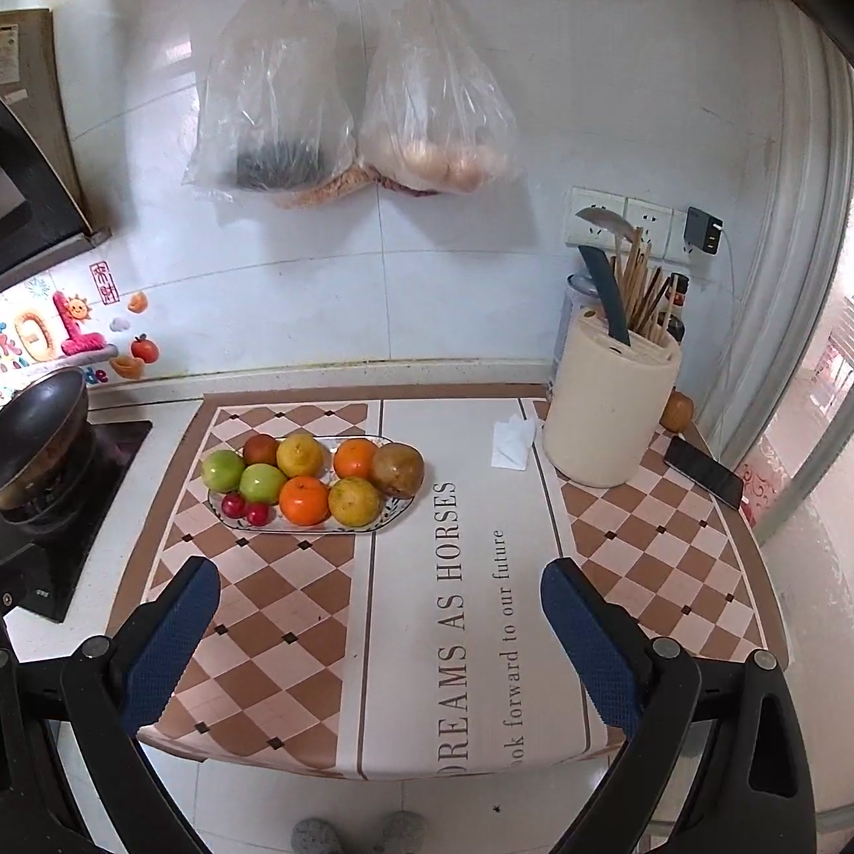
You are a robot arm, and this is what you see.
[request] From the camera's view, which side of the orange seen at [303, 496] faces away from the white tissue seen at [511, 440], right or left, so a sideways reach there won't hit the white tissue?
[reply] Left
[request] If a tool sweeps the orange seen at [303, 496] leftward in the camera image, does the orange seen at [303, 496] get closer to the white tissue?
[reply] No
